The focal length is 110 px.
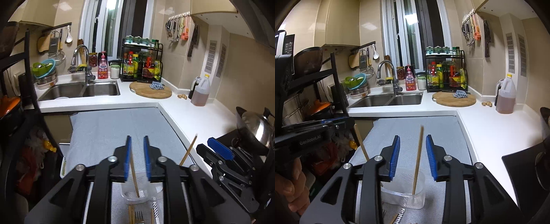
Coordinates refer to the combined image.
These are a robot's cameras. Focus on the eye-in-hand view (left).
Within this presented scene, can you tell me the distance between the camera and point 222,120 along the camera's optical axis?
59.1 centimetres

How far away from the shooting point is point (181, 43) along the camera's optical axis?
0.680m

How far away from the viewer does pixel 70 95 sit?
2.896 ft

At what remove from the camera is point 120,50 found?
1036mm

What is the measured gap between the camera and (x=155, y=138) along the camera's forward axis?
480mm

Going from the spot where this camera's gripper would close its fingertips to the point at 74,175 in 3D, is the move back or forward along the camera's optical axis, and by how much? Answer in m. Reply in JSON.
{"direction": "back", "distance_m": 0.078}

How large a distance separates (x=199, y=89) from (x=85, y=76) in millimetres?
979

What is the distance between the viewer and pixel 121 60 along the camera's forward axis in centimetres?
98.4

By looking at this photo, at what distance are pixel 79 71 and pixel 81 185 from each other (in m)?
0.998

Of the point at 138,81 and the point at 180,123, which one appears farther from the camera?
the point at 138,81

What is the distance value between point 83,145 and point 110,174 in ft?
1.342

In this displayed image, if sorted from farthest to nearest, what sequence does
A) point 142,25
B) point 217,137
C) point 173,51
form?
point 142,25, point 173,51, point 217,137

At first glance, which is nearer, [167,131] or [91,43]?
[167,131]

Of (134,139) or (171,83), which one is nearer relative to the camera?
(134,139)

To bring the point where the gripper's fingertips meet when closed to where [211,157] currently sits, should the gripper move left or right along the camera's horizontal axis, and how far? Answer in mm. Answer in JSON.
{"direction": "right", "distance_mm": 101}

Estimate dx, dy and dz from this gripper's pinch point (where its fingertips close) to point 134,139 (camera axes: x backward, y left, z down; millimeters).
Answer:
(-331, 15, 89)

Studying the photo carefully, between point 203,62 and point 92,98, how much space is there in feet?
3.064

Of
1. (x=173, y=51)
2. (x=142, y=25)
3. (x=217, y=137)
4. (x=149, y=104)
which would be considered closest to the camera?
(x=217, y=137)

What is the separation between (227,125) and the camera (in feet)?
1.779

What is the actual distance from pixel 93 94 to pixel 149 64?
607mm

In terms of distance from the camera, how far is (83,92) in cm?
75.7

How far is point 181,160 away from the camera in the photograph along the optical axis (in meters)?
0.381

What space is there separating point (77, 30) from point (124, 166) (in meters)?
1.226

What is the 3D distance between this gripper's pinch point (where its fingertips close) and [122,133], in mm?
369

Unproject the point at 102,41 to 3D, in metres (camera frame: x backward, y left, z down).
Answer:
(-0.936, 0.393, -0.783)

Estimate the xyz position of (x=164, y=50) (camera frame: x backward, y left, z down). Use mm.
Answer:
(-934, -273, -635)

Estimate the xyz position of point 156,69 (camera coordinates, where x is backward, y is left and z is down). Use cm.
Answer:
(-100.3, -19.4, -43.5)
